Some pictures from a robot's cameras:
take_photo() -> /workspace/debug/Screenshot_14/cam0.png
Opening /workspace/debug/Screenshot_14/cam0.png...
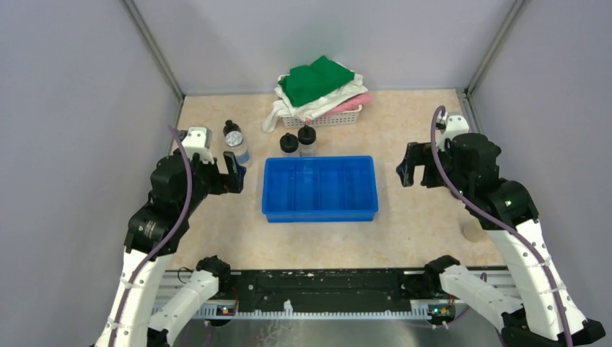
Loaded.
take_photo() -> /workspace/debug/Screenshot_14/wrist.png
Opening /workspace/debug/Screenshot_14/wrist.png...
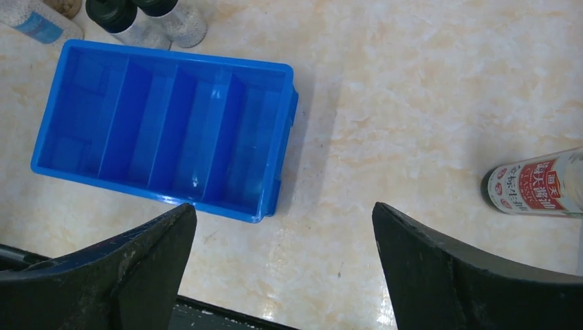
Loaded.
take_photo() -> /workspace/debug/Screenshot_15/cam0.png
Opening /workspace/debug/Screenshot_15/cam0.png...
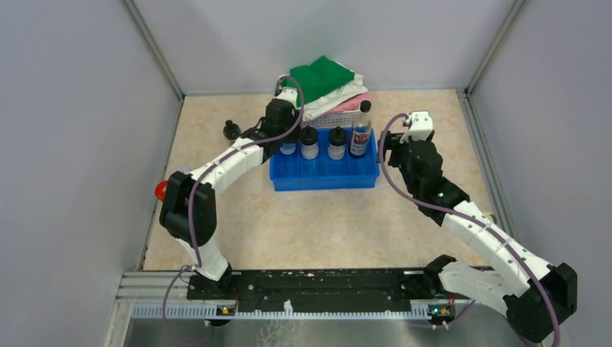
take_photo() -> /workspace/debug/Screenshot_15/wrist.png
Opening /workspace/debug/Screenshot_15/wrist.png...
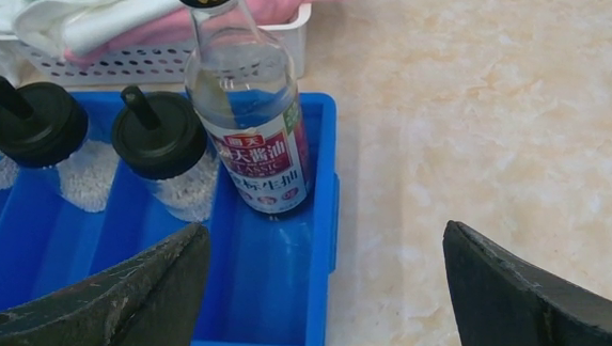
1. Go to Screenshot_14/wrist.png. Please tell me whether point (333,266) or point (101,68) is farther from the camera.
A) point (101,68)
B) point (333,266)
A
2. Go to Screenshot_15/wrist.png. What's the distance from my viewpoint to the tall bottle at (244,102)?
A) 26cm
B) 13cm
A
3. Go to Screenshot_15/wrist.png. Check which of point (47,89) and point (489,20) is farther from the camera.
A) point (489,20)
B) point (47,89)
A
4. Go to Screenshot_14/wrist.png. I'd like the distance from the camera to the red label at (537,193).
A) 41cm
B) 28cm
B
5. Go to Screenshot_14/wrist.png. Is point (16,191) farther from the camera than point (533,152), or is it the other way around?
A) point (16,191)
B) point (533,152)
A
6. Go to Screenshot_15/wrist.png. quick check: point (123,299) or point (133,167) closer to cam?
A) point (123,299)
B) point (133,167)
A
